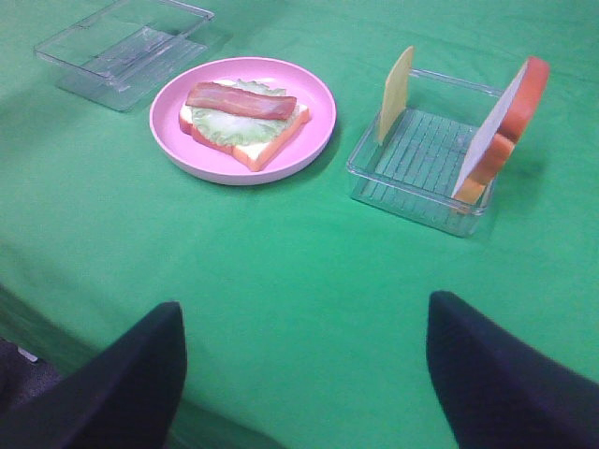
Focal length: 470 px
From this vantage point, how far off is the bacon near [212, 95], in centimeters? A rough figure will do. 53 centimeters
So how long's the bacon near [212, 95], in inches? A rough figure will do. 5 inches
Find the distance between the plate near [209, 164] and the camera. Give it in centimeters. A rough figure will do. 50 centimeters
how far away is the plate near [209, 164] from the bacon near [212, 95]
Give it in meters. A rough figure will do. 0.09 meters
